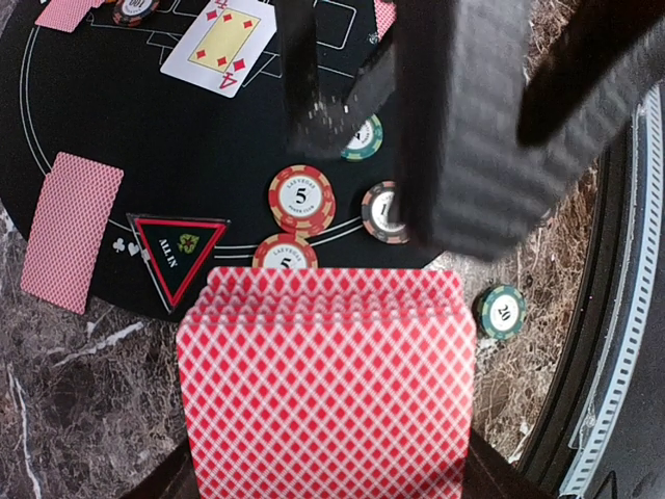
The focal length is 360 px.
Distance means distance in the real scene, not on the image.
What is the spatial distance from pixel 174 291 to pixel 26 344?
0.138 metres

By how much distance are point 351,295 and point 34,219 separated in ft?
0.818

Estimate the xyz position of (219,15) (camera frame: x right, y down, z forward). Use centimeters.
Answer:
(-7.9, -18.0, 22.4)

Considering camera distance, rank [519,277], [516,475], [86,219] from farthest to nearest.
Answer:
[519,277]
[86,219]
[516,475]

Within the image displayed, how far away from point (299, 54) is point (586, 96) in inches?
3.04

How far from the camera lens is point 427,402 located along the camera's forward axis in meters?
0.068

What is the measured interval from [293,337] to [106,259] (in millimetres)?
197

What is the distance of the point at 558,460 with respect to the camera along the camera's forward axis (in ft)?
0.810

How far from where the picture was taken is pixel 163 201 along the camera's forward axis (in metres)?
0.214

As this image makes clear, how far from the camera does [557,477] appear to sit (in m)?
0.247

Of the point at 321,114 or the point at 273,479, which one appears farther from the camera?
the point at 321,114

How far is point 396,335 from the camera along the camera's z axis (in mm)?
68

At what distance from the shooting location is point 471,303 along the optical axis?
240 millimetres

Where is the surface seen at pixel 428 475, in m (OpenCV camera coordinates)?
(0.024, 0.052, 0.068)

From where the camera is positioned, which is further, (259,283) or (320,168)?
(320,168)

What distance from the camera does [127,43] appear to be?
21.4 cm

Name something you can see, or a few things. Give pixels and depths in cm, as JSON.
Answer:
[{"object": "green chip", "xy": [502, 312], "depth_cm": 23.3}, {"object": "red chip", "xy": [301, 199], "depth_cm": 21.9}]

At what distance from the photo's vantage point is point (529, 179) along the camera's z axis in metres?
0.035
